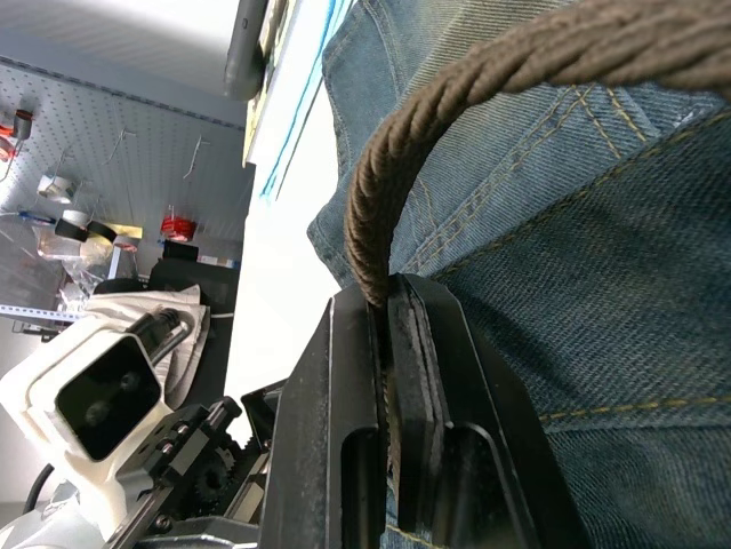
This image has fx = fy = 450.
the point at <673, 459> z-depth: 0.080 meters.
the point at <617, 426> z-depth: 0.088 meters.
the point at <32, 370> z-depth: 0.155 meters.
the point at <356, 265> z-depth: 0.079 meters.
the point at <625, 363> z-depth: 0.088 meters.
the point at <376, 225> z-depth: 0.074 meters.
